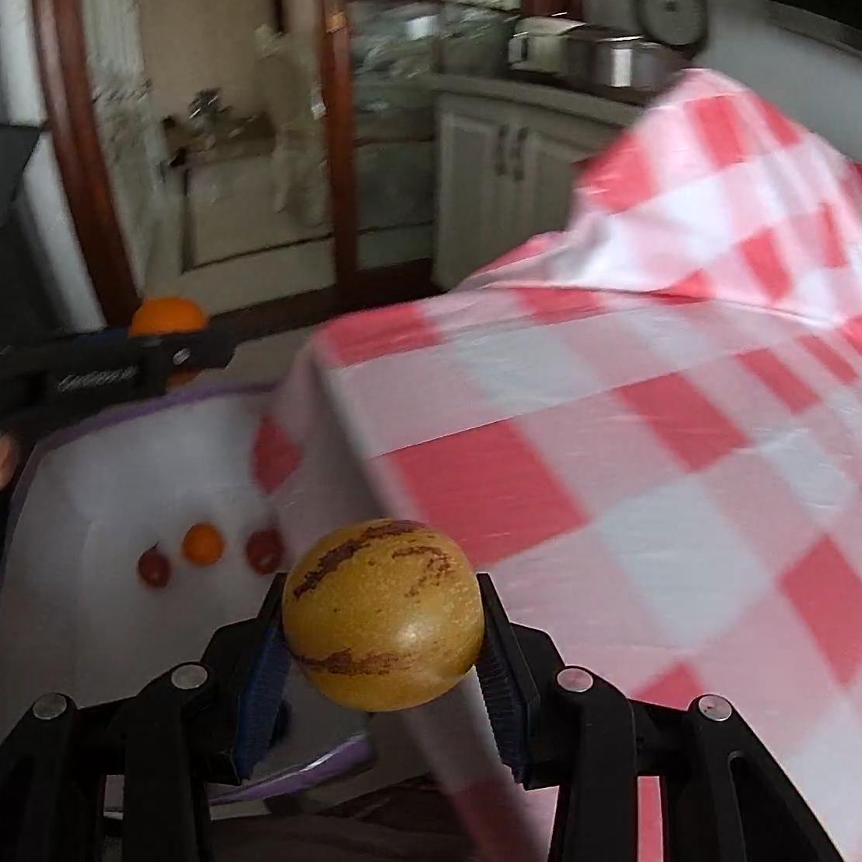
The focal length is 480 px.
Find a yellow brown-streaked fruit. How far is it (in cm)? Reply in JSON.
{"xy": [381, 604], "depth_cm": 8.7}
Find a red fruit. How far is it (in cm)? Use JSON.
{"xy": [152, 565], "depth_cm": 38.6}
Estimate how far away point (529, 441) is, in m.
0.184
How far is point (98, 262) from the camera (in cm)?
112.9
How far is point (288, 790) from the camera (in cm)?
20.6
